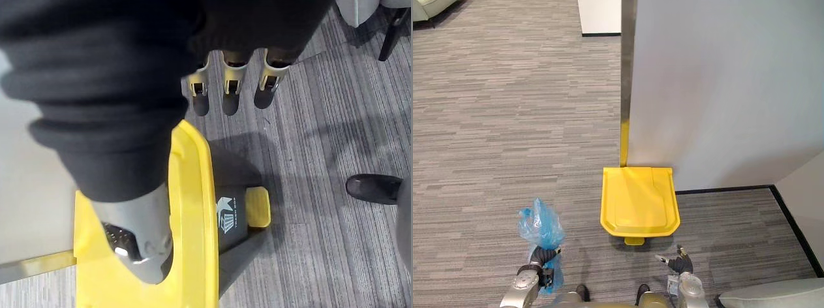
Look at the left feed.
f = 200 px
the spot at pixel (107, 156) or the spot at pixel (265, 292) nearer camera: the spot at pixel (107, 156)
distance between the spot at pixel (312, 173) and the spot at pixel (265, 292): 375mm
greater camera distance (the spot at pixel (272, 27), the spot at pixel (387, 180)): the spot at pixel (387, 180)
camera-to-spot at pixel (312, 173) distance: 573mm
